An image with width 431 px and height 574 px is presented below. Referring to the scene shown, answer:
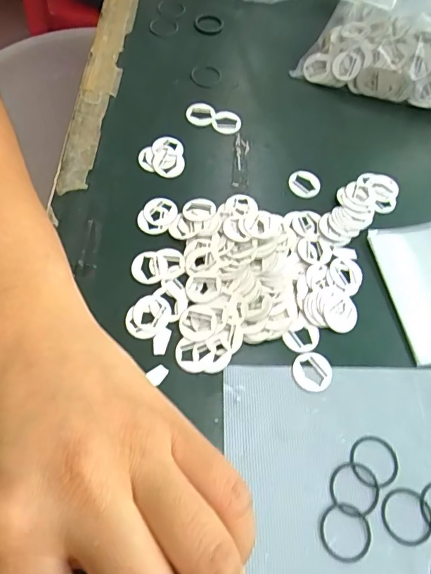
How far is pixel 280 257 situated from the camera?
0.236 metres

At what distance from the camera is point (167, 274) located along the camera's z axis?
230 millimetres

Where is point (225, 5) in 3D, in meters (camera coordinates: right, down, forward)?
(0.007, -0.209, 0.329)

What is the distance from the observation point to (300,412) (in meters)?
0.205

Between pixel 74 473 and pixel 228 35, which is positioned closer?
pixel 74 473

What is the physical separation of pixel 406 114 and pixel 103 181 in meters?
0.205

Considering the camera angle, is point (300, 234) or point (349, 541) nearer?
point (349, 541)

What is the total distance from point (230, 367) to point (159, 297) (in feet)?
0.159

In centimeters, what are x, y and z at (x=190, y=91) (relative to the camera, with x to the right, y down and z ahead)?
(-1.6, -12.8, 29.3)

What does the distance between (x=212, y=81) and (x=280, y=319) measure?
17.5 cm

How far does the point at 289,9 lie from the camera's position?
1.105 ft

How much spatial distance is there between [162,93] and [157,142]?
0.052m

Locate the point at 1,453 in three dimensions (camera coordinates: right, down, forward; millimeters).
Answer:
(-60, 47, 128)

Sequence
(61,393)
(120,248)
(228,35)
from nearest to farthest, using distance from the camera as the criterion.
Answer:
(61,393) → (120,248) → (228,35)

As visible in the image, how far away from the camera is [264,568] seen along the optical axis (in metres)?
0.177

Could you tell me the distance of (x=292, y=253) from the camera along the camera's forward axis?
0.794ft

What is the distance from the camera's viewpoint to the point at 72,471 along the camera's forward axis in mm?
126

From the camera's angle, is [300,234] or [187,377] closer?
[187,377]

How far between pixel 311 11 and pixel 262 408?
0.961ft

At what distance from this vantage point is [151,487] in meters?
0.135

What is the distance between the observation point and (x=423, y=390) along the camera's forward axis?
0.702 feet

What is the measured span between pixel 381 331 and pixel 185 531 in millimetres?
141

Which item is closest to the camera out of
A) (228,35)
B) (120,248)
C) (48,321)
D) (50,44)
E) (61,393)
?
(61,393)
